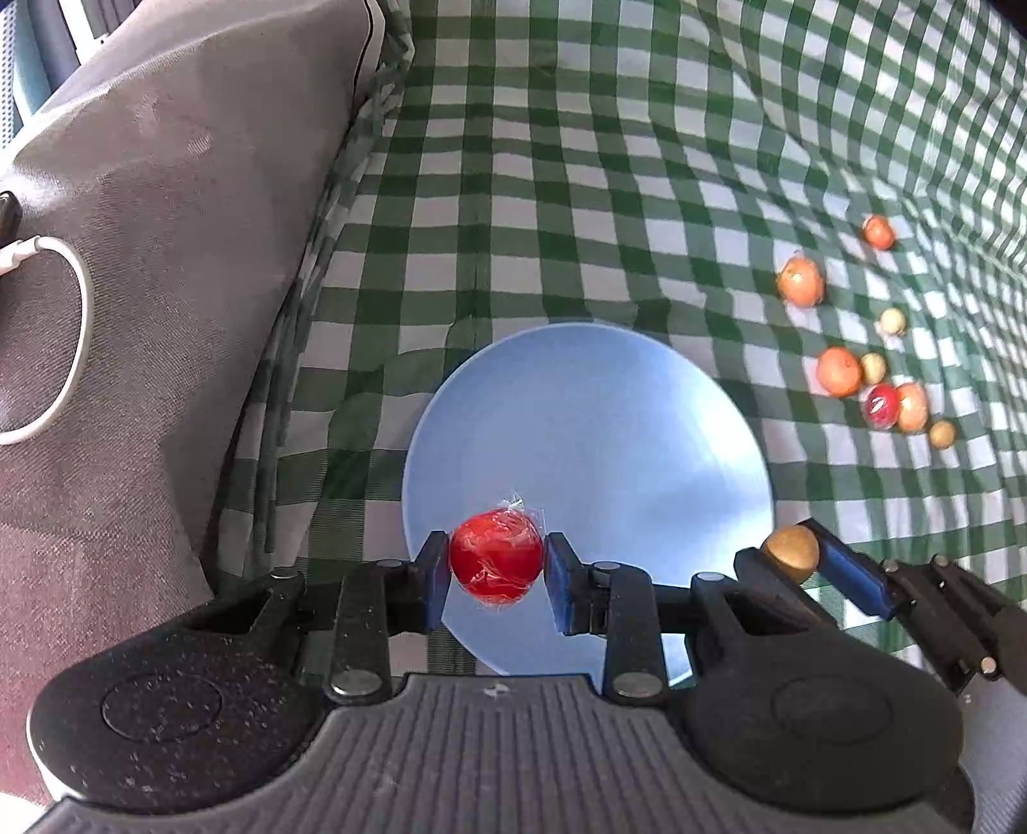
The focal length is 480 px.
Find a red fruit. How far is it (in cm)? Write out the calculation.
Position in the image: (497, 548)
Edge pixels: (496, 510), (496, 604)
Size in pixels = 604 - 510 = 94 px
Actual size ≈ 2.8 cm
Depth = focal length * actual size / size in pixels = 480 * 2.8 / 94 = 14.3 cm
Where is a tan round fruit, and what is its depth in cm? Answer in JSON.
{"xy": [793, 545], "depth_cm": 15.4}
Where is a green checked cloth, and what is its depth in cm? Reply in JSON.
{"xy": [629, 163], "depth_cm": 36.2}
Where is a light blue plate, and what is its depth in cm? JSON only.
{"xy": [611, 435], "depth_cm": 25.8}
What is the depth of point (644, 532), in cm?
24.0
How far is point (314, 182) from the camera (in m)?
0.260
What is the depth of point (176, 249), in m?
0.151
